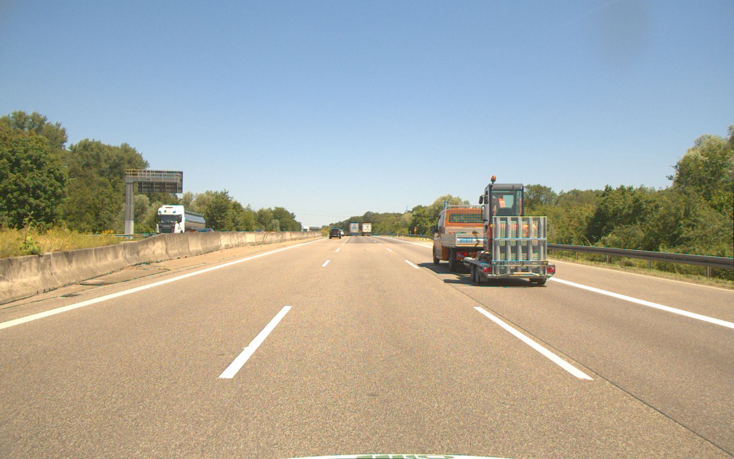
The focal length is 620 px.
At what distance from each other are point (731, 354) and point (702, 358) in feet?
2.05

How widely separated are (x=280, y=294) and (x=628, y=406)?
32.0 ft

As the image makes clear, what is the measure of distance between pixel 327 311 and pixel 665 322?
5.83 meters

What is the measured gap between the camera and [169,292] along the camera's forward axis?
14353 mm

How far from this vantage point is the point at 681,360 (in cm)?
731

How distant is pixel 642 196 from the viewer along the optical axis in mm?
36274

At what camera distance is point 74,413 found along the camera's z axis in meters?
4.98

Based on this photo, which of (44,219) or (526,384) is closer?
(526,384)

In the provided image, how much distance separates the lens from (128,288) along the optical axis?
596 inches

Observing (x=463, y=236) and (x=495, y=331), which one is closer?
(x=495, y=331)

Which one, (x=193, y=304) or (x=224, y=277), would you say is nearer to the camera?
(x=193, y=304)

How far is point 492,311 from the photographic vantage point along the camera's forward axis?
11.4 metres

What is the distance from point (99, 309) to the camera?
11.3 metres

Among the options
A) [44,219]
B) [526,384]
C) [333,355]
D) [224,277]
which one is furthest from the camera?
[44,219]

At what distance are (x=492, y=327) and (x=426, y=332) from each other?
1.09m

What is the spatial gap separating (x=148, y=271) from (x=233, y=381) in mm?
15979

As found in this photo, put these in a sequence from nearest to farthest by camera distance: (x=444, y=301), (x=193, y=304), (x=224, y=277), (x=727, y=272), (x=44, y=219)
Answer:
(x=193, y=304) < (x=444, y=301) < (x=224, y=277) < (x=727, y=272) < (x=44, y=219)

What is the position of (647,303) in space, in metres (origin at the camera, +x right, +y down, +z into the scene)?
(5.80, 1.57, 13.04)

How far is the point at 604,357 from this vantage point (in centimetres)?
739

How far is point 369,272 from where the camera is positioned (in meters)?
21.1

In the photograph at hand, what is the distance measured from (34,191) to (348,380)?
62.2 meters

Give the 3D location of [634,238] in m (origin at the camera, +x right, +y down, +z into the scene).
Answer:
(12.63, 0.61, 29.81)

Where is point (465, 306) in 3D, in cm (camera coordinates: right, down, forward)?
(183, 151, 1217)
